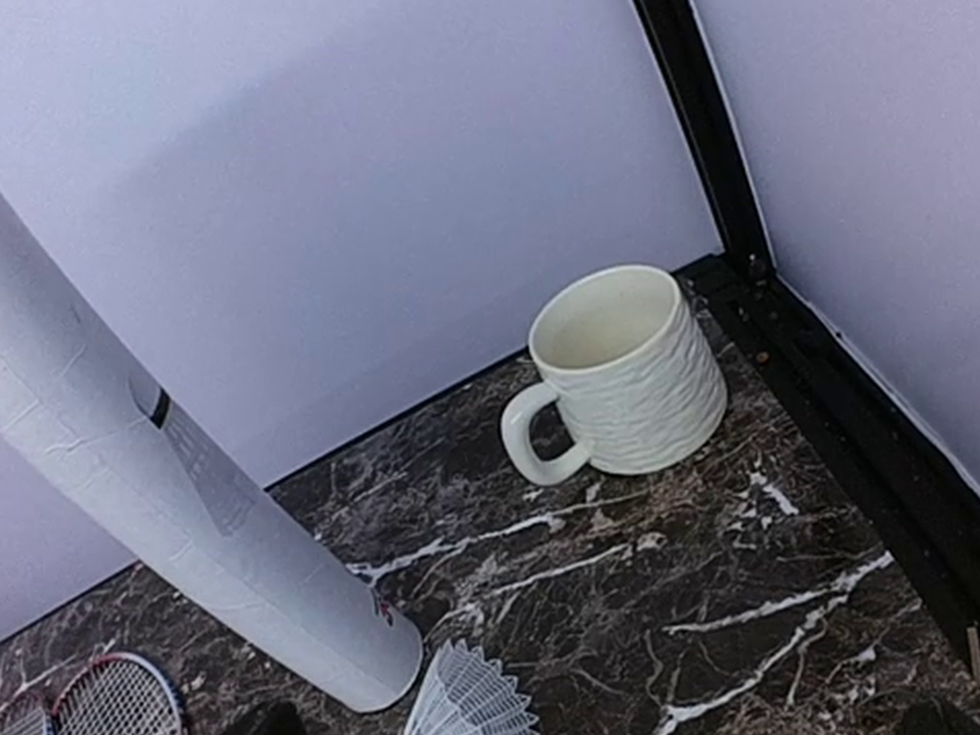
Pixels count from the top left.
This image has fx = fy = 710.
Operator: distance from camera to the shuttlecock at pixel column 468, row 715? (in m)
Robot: 0.287 m.
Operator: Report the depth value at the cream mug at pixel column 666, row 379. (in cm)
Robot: I'd say 37.4 cm.
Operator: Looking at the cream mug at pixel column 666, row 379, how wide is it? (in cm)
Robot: roughly 12.2 cm
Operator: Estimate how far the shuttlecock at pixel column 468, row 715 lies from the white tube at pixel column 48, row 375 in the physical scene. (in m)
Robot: Somewhere around 0.223 m.
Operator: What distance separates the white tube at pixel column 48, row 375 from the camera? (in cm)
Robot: About 20.4 cm from the camera.
